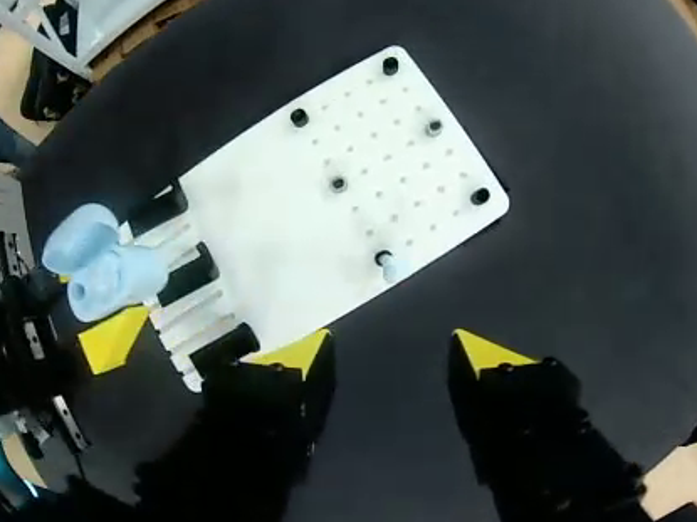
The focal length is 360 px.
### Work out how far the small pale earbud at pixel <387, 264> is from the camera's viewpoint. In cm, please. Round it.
22 centimetres

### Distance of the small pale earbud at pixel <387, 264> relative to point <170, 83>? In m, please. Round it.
0.26 metres

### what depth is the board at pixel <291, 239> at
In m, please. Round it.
0.26 metres

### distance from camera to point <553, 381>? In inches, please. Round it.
3 inches

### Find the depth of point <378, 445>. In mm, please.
255 millimetres

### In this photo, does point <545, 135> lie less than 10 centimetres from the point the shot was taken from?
no

